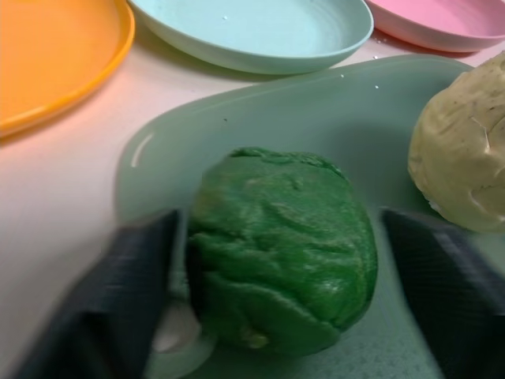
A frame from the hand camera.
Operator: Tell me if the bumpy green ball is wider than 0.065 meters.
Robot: no
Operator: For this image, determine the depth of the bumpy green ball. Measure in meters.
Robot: about 0.075 meters
